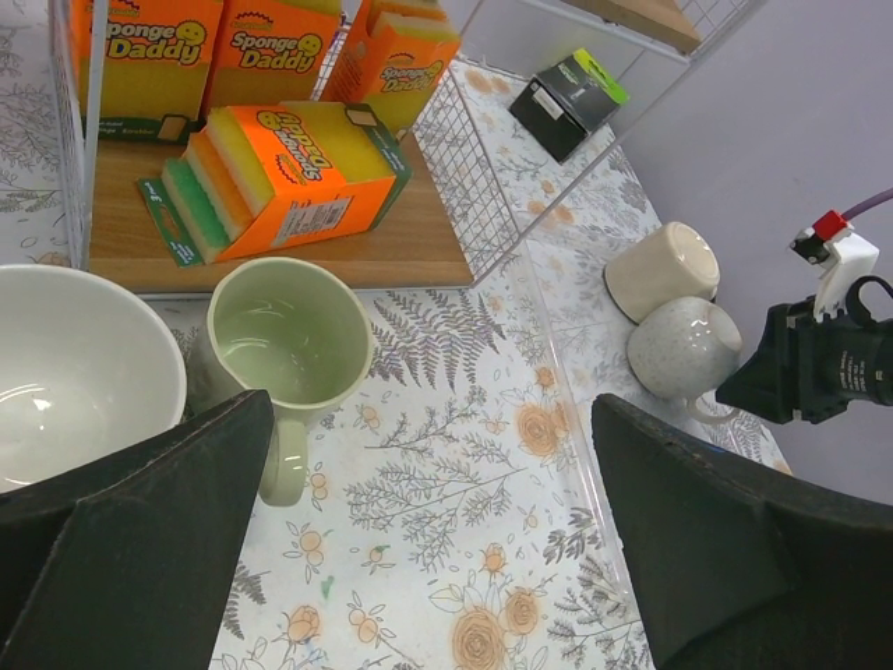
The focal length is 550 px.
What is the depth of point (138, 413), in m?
0.281
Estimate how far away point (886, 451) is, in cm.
59.9
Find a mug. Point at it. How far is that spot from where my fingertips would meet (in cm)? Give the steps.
Where the fingertips would meet: pixel (430, 406), depth ≈ 14.9 cm
Mug: pixel (286, 331), depth ≈ 34.4 cm
Ahead = object depth − fingertip depth = 34.4 − 14.9 = 19.5 cm
Right of the fingertips ≈ -9.2 cm
Down from the fingertips ≈ -2.3 cm
Distance = √(ahead² + right² + down²) = √(19.5² + (-9.2)² + (-2.3)²) = 21.7 cm
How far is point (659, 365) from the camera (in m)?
0.531
